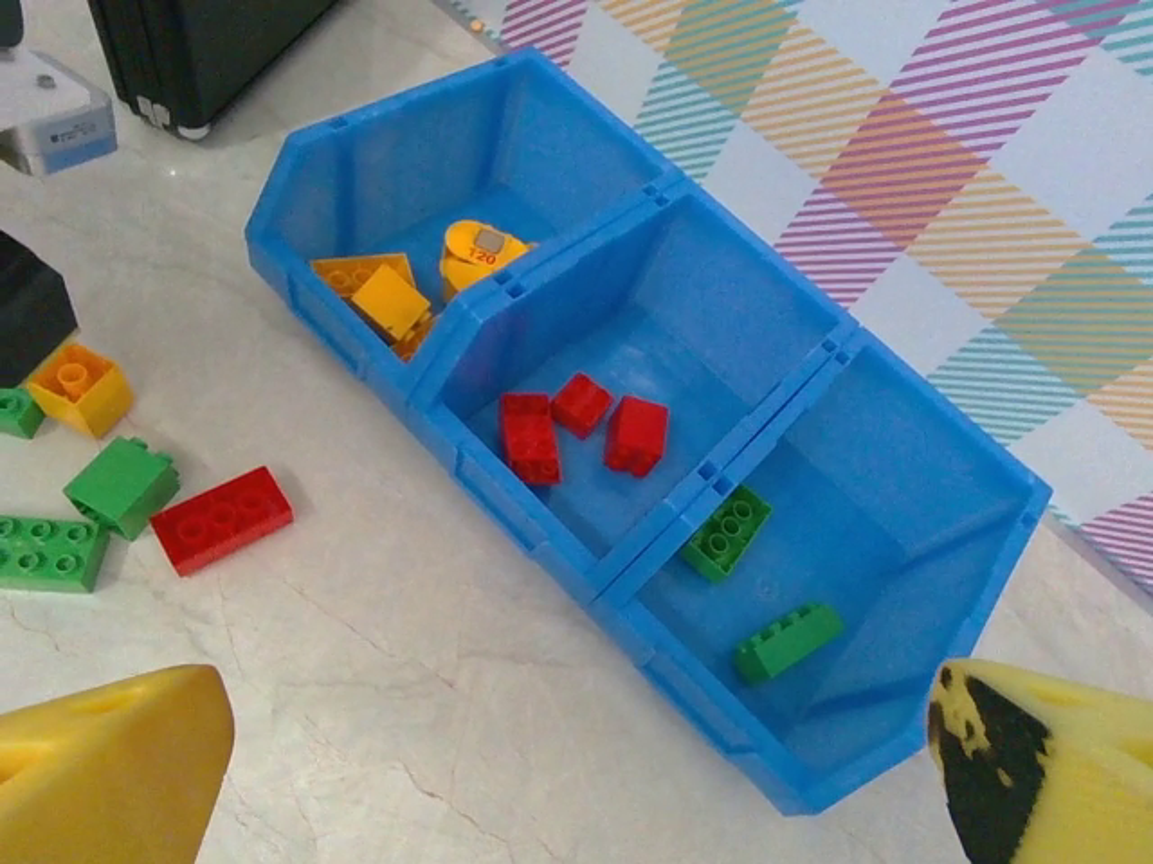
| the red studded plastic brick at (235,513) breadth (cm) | 3.5 |
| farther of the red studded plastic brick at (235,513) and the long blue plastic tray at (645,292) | long blue plastic tray |
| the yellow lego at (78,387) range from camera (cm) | 37.3 |
